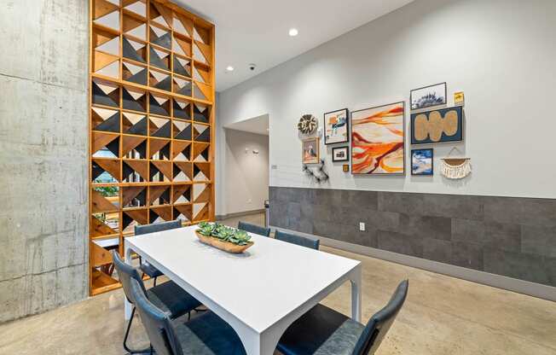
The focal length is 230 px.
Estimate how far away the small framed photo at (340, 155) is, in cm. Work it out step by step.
Edge pixels: (331, 154), (349, 154)
True span: about 31.0 cm
Span in the image = 349 - 331 = 18 px
Depth = focal length * true span / span in the image = 230 * 31.0 / 18 = 396.1 cm
